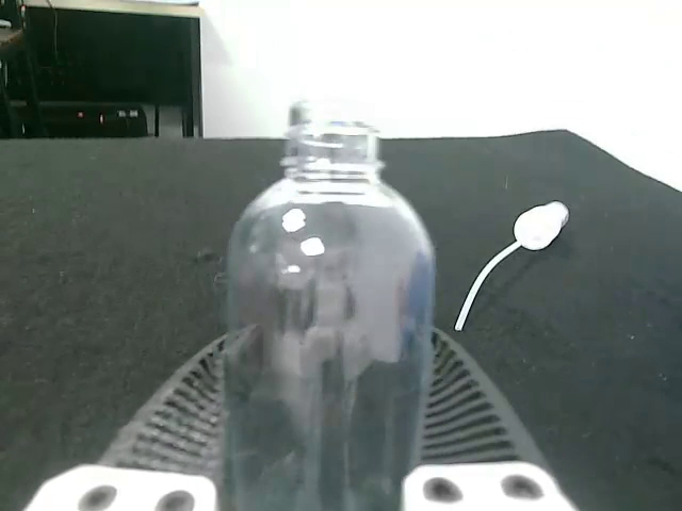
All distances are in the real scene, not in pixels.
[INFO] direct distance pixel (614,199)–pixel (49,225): 0.348 meters
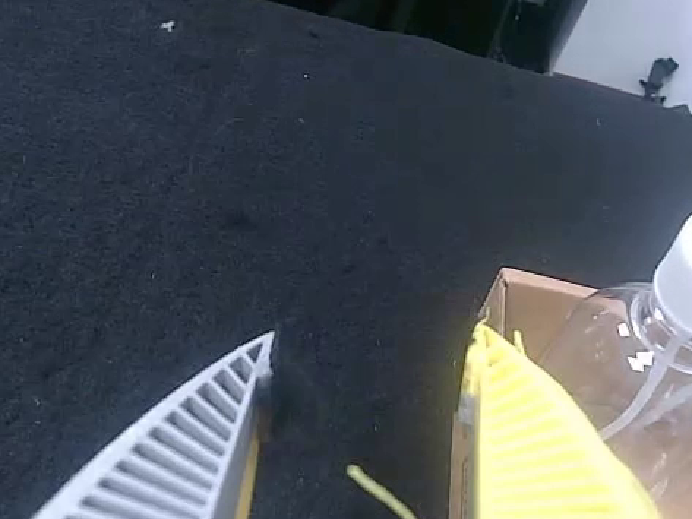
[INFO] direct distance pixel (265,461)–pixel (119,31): 0.243 meters
